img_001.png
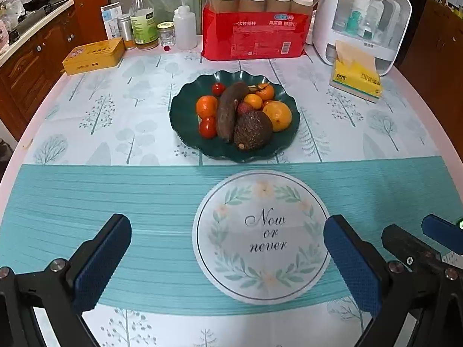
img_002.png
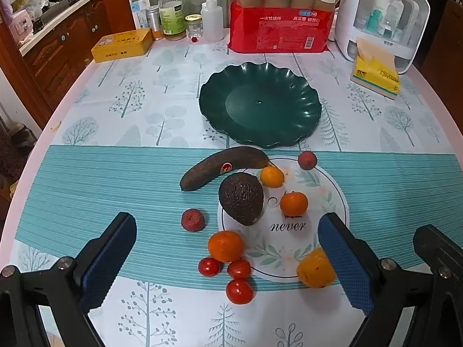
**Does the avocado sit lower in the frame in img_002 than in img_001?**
yes

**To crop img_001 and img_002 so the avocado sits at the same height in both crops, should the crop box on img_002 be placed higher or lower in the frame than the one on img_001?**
lower

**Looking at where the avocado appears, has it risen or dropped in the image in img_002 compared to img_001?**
dropped

